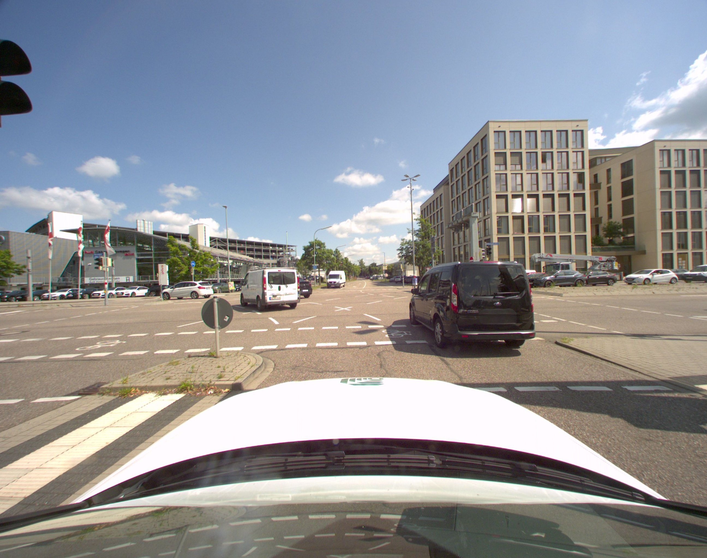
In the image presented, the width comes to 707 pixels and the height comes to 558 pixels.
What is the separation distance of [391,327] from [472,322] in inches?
131

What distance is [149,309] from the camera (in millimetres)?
14590

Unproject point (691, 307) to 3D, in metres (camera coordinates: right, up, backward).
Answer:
(12.89, -1.13, -10.22)

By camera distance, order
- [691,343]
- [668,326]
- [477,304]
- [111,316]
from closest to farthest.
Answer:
[477,304] → [691,343] → [668,326] → [111,316]

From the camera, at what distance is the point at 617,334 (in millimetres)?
6579

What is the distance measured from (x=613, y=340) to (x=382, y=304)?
9161 millimetres

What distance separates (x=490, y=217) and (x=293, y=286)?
41816 millimetres

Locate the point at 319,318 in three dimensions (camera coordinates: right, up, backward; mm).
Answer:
(-1424, -1493, -9730)

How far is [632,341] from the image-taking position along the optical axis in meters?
5.64

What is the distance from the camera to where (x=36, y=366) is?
5155mm

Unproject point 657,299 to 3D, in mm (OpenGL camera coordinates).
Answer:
(14336, -1049, -12695)

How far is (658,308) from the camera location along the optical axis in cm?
1031

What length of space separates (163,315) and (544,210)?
172 feet

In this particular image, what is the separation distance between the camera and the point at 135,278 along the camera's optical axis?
4775 cm

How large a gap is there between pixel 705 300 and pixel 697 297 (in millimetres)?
1491

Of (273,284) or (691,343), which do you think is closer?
(691,343)

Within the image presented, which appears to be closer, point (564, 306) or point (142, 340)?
point (142, 340)

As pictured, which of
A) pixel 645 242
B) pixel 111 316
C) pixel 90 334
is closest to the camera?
pixel 90 334

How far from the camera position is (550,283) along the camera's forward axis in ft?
70.7

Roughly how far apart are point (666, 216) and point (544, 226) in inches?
873

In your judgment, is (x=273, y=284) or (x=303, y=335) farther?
(x=273, y=284)

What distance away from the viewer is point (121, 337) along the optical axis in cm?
746

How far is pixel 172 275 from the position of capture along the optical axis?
2983 cm
